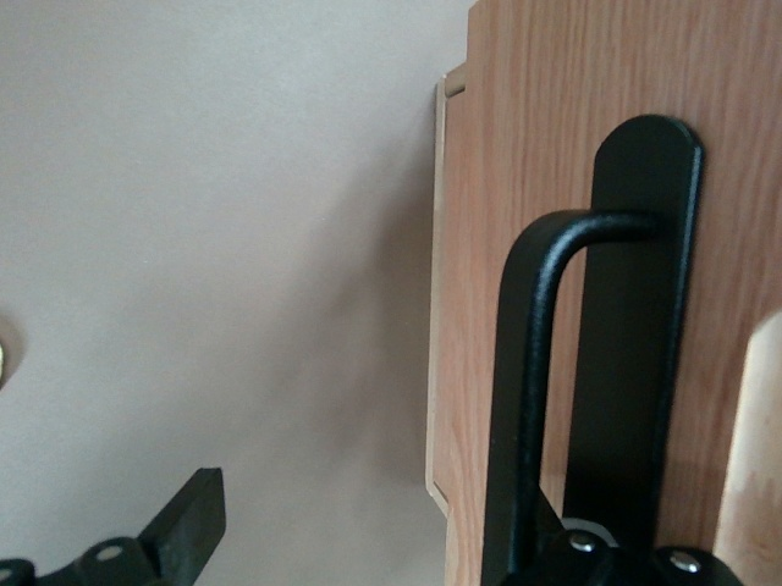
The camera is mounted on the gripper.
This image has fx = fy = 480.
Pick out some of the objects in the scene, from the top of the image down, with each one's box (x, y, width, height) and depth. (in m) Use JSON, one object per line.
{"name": "wooden cabinet door", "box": [428, 0, 354, 586], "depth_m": 0.154}
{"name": "black metal door handle", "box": [481, 115, 222, 471], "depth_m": 0.106}

